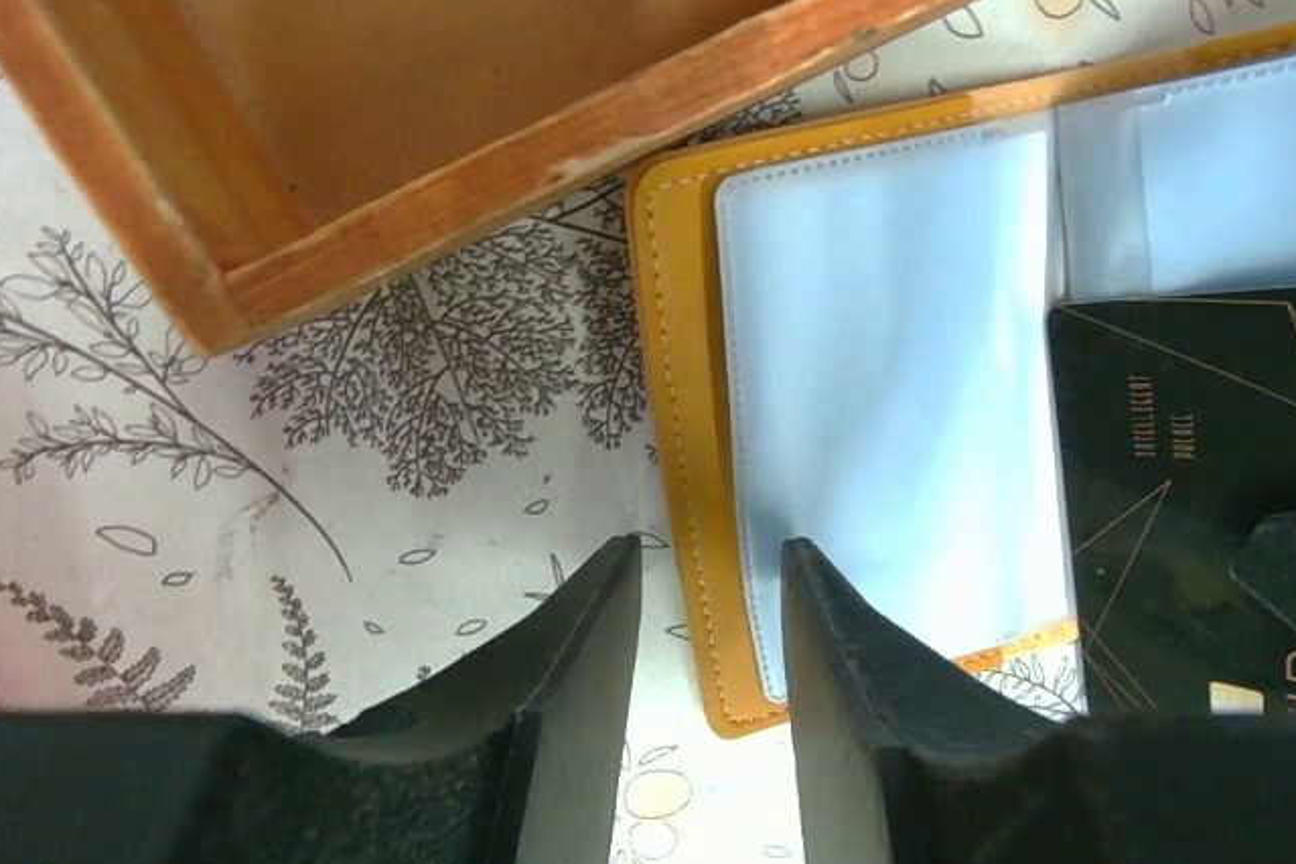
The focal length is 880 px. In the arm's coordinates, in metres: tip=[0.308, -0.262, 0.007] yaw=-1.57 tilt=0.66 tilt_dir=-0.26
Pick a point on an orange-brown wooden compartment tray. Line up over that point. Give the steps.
Orange-brown wooden compartment tray: at (532, 177)
Where the gripper would land: (711, 555)
Gap right in the image ≈ -0.026 m
Gap up in the image ≈ 0.060 m
Image right, in the arm's axes = (cos(yaw), sin(yaw)) = (cos(-1.57), sin(-1.57)) = (0.001, -1.000)
Image up, in the arm's axes = (-sin(yaw), cos(yaw)) = (1.000, 0.001)
Move = gap right × image right + gap up × image up = -0.026 × (0.001, -1.000) + 0.060 × (1.000, 0.001) = (0.060, 0.026) m
Target = tip + move = (0.308, -0.262) + (0.060, 0.026) = (0.368, -0.236) m
Length of the move = √(0.060² + 0.026²) = 0.065 m
Lined up already (within 0.02 m)? 0.065 ≥ 0.02, so no
